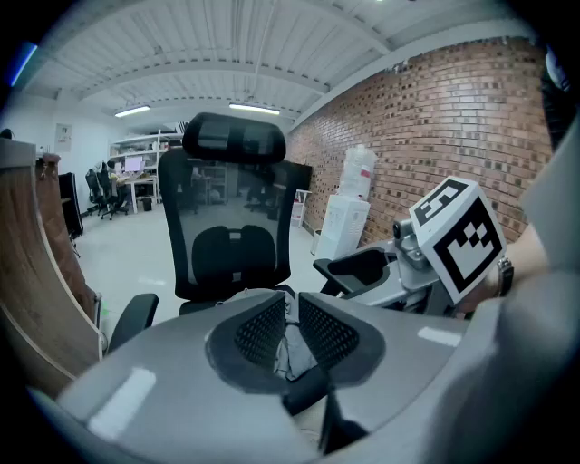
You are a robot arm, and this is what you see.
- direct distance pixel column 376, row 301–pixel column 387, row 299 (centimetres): 0.9
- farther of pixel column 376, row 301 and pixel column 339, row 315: pixel column 376, row 301
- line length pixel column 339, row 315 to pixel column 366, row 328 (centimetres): 1.8
